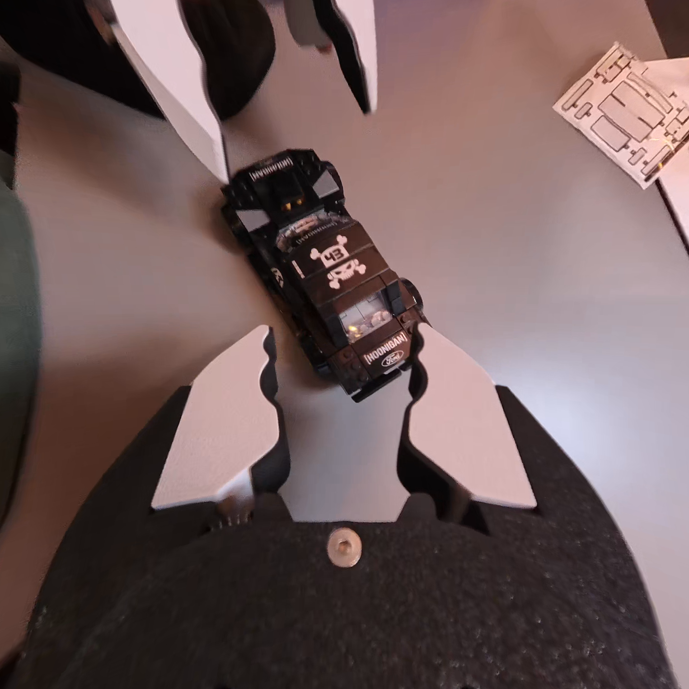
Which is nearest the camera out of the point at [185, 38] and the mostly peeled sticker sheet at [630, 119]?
Looks like the point at [185, 38].
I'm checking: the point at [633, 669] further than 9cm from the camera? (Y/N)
N
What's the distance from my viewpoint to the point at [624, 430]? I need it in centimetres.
It's about 20.7cm away.
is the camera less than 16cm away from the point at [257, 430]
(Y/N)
Y
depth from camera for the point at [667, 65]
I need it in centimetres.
Approximately 27.6cm.
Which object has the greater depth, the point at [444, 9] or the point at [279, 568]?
The point at [444, 9].
